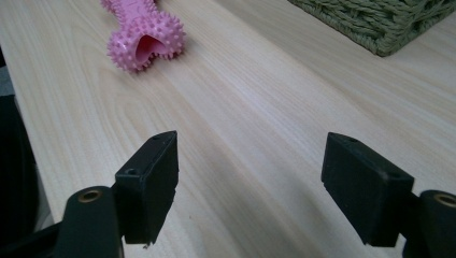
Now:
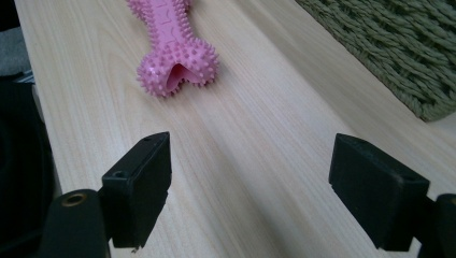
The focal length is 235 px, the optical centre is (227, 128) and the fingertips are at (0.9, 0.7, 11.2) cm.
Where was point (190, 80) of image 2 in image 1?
[160, 52]
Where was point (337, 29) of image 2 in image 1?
out of view
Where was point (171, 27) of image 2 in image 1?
[137, 6]
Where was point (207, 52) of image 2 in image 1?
[170, 20]
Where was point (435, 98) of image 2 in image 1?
[383, 28]
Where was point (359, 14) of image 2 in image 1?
out of view
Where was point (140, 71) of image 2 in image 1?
[109, 45]
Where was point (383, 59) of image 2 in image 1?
[334, 7]
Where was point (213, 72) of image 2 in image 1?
[180, 40]
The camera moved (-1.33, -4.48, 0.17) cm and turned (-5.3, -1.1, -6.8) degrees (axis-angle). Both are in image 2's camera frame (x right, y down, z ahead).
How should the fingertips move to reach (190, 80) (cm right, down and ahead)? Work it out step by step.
In image 1: (160, 52)
Lens distortion: small
Without the rotation = (160, 52) rotated by (5.3, 1.1, 6.8) degrees = (174, 20)
Disparity in y = 20 − 80 = -60 px
Pixels from centre = 20 − 128 = -108 px
Depth = (focal length × move down − pixels from centre × move ahead) ÷ disparity = (235 × (-4.48) − (-108) × 0.17) ÷ (-60) = (-1052.8 − (-18.36)) ÷ (-60) = -1034.44 ÷ (-60) = 17.2 cm
Right of the camera = (x − centre x) × depth ÷ focal length = (190 − 227) × 17.2 ÷ 235 = -2.7 cm
Down from the camera = (y − centre y) × depth ÷ focal length = (80 − 128) × 17.2 ÷ 235 = -3.5 cm
Offset = (right, down, depth) − fingertips = (-2.7, -3.5, 17.2) − (0.9, 0.7, 11.2) = (-3.6, -4.2, 6.0) cm
If I closed now, would that point be between the fingertips? no
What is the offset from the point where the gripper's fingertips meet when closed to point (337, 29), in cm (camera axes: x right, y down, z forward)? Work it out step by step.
In image 1: out of view, so can't triangulate
Depth by eye ≈ 17.6 cm
Right of the camera = (x − centre x) × depth ÷ focal length = (337 − 227) × 17.6 ÷ 235 = 8.2 cm
Down from the camera = (y − centre y) × depth ÷ focal length = (29 − 128) × 17.6 ÷ 235 = -7.4 cm
Offset = (right, down, depth) − fingertips = (8.2, -7.4, 17.6) − (0.9, 0.7, 11.2) = (7.3, -8.1, 6.4) cm
If I closed now, would that point be between the fingertips? no
